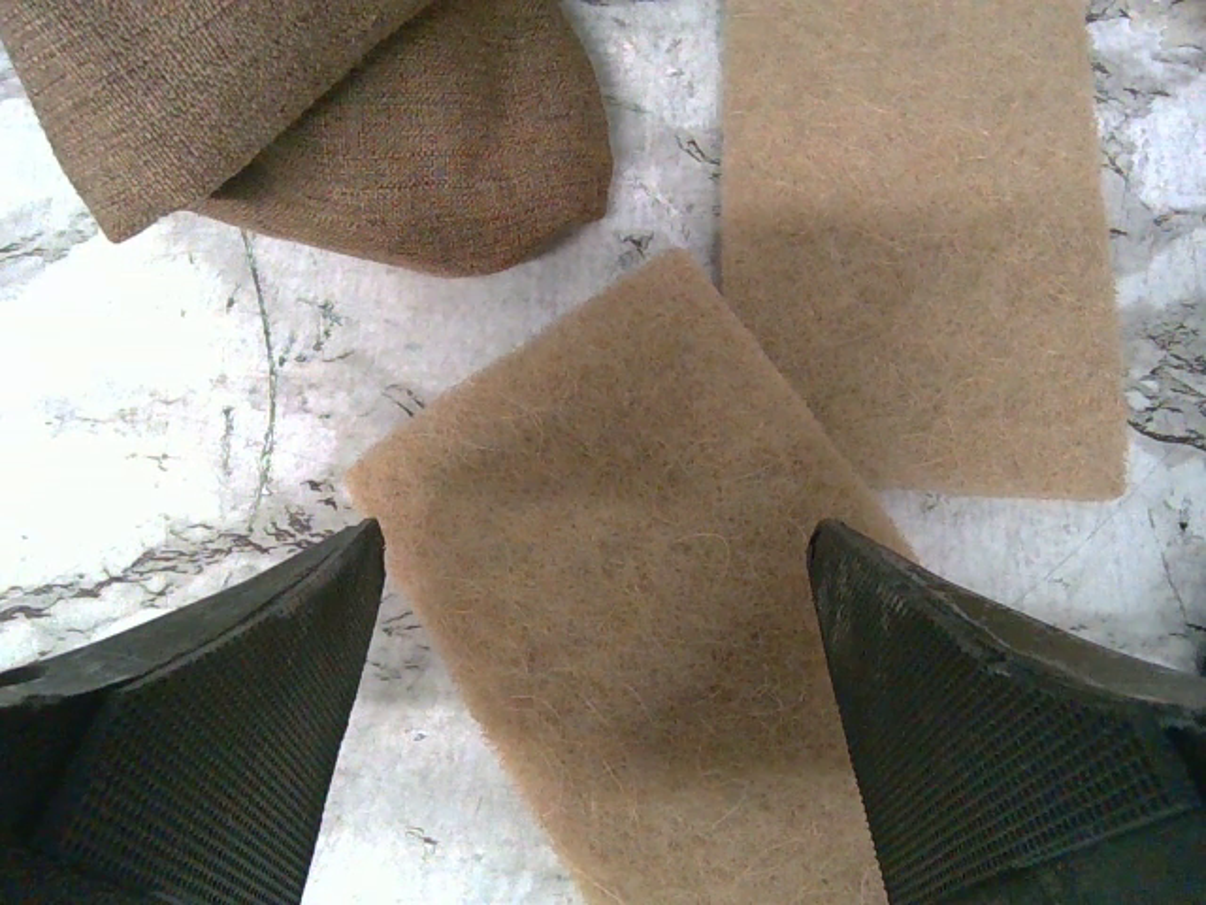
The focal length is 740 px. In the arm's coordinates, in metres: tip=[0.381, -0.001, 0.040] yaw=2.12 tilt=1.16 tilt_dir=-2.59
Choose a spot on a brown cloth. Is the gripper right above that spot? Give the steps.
Brown cloth: at (600, 510)
Going straight down, the gripper lands at: (582, 558)
Error right in the picture ≈ 0.004 m
Error up in the picture ≈ 0.010 m
Picture right, in the arm's axes = (cos(yaw), sin(yaw)) = (cos(2.12), sin(2.12)) = (-0.522, 0.853)
Picture up, in the arm's axes = (-sin(yaw), cos(yaw)) = (-0.853, -0.522)
Move = error right * picture right + error up * picture up = 0.004 * (-0.522, 0.853) + 0.010 * (-0.853, -0.522) = (-0.011, -0.002) m
New position = tip + move = (0.381, -0.001) + (-0.011, -0.002) = (0.370, -0.003) m
Distance to move = sqrt((-0.011)^2 + (-0.002)^2) = 0.011 m
Lined up (within 0.02 m)? 0.011 < 0.02, so yes
